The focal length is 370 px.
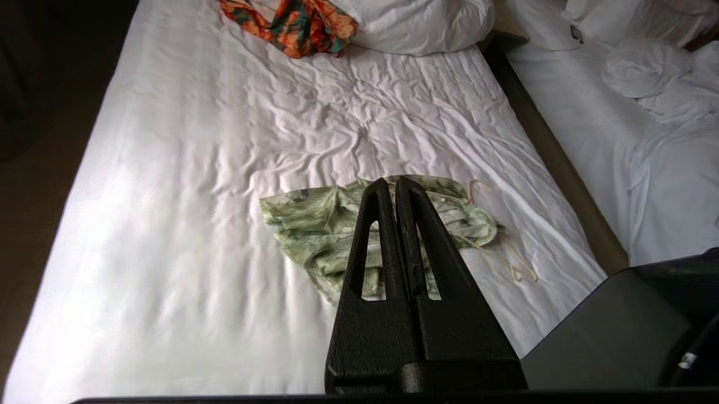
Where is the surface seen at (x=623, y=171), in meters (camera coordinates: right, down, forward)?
(1.039, -0.138, 1.427)

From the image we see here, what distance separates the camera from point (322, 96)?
982 millimetres

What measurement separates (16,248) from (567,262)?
1.535 m

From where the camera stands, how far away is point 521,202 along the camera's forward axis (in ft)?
3.126

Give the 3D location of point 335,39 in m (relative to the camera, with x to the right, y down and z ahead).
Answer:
(-0.078, -0.492, 1.060)

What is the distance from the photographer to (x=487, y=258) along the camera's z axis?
31.87 inches

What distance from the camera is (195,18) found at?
0.992 m

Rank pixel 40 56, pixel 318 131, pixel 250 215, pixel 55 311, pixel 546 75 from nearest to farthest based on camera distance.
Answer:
1. pixel 55 311
2. pixel 250 215
3. pixel 318 131
4. pixel 40 56
5. pixel 546 75

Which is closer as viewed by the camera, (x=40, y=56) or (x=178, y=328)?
(x=178, y=328)

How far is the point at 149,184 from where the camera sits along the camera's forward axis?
0.661m

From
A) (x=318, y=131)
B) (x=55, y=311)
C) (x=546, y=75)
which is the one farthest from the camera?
(x=546, y=75)

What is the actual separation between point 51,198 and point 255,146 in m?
0.879

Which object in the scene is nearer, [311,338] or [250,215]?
[311,338]

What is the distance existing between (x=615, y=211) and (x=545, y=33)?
3.314ft

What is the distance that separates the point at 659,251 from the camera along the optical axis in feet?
4.082

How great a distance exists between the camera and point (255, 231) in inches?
26.58

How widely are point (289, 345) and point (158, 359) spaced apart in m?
0.186

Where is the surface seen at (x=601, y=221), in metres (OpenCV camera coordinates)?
(0.992, 0.063, 1.485)

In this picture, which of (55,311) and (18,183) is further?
(18,183)

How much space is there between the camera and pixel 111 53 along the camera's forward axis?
161.9cm

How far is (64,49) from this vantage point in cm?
154.6

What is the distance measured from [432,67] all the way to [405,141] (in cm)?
42.8

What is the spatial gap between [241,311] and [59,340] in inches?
9.36
